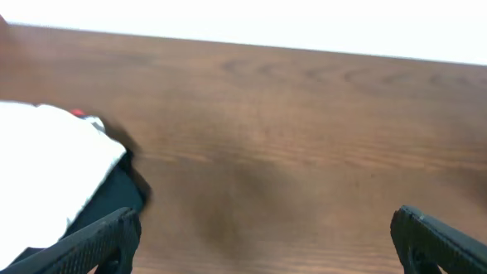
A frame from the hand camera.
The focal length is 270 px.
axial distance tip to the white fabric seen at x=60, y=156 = 0.205 m.
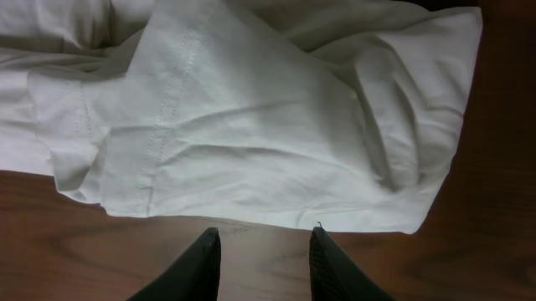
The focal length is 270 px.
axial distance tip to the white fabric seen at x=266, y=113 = 0.045 m.
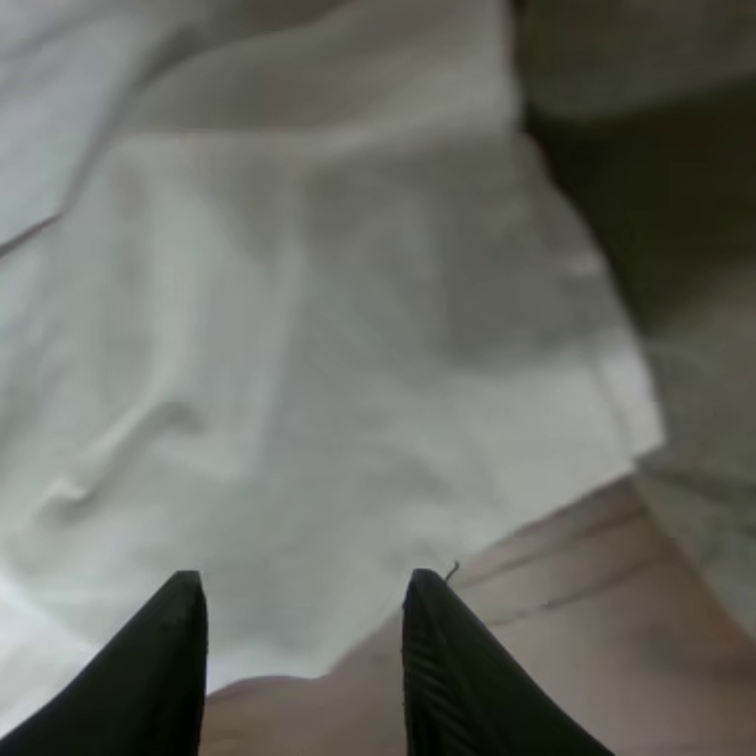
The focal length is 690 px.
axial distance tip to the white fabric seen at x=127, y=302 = 0.075 m.
